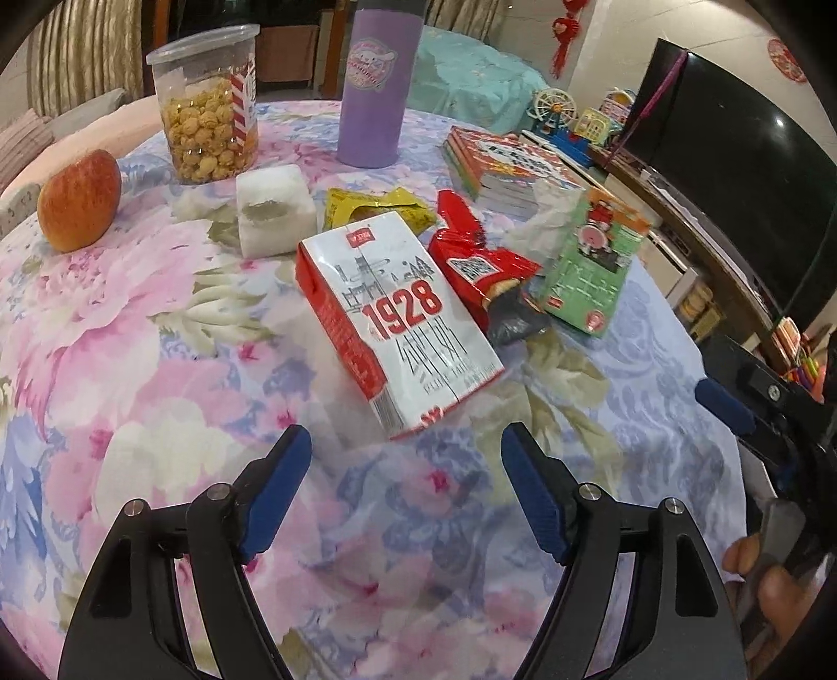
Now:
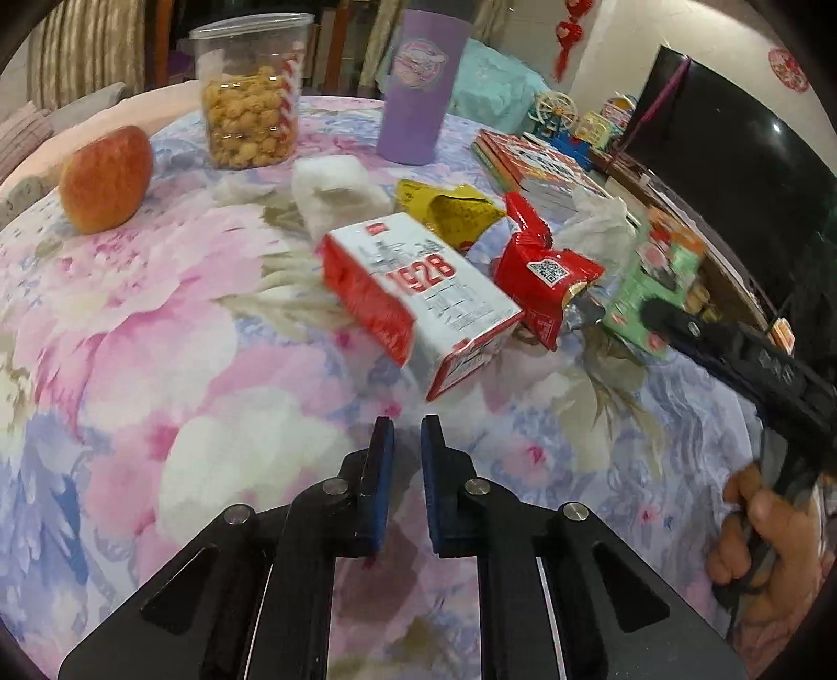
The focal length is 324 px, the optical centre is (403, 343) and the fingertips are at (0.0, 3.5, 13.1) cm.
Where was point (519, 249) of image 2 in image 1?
[442, 246]
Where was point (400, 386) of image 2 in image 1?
[297, 396]
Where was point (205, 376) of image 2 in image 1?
[134, 387]
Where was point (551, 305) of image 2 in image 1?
[473, 305]
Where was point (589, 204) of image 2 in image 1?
[551, 197]
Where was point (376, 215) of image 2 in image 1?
[299, 227]
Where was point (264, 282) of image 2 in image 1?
[194, 298]
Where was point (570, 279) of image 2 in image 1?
[498, 276]
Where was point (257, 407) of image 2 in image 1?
[171, 416]
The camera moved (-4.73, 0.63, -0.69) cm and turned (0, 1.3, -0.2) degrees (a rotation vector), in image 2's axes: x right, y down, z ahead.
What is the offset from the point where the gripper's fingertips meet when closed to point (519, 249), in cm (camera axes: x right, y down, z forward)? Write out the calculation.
Match in image 1: (442, 246)
Lens distortion: too large to triangulate
Depth ≈ 14.1 cm
Right of the camera ≈ 5.5 cm
Down from the camera ≈ -4.4 cm
From the fingertips = (right, down, depth) - fingertips = (5.5, -4.4, 14.1) - (0.0, 3.5, 13.1) = (5.5, -7.9, 1.0) cm
Between the fingers? no
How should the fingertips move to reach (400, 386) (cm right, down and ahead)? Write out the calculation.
Match in image 1: (297, 396)
Lens distortion: small
Corrected for the turn = (297, 396) rotated by (0, -1.3, 0.2) degrees = (289, 396)
Disparity in x = 289 - 400 = -111 px
Pixels from centre = 289 - 403 = -114 px
Depth = (focal length * move right - pixels from centre * move ahead) / disparity = (324 * (-4.73) - (-114) * (-0.69)) / (-111) = (-1532.52 - 78.66) / (-111) = -1611.18 / (-111) = 14.5 cm
Right of the camera = (x - centre x) * depth / focal length = (400 - 403) * 14.5 / 324 = -0.1 cm
Down from the camera = (y - centre y) * depth / focal length = (386 - 343) * 14.5 / 324 = 1.9 cm
From the fingertips = (right, down, depth) - fingertips = (-0.1, 1.9, 14.5) - (0.0, 3.5, 13.1) = (-0.1, -1.6, 1.4) cm
Between the fingers? no
